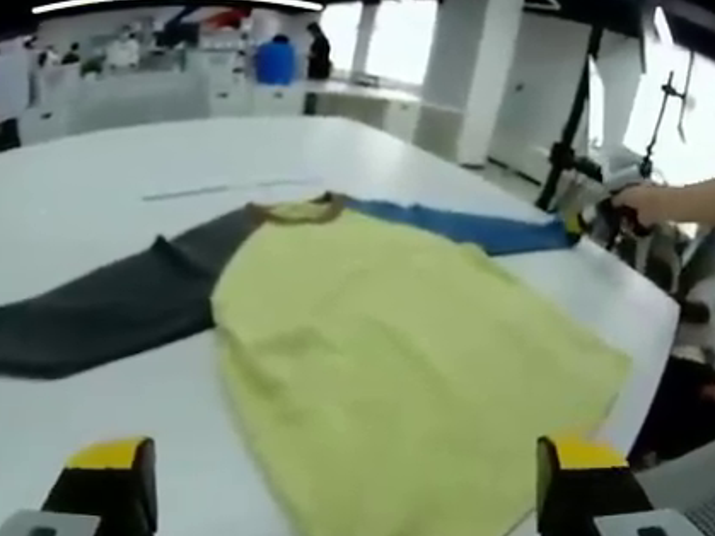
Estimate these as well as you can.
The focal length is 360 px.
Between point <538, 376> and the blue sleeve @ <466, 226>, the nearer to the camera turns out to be point <538, 376>.
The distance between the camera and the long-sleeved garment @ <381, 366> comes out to 25.8 centimetres.
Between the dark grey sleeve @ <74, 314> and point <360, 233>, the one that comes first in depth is the dark grey sleeve @ <74, 314>.
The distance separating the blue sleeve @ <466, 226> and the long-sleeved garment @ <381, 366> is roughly 32.9 centimetres.
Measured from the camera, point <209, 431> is 18.6 centimetres away.
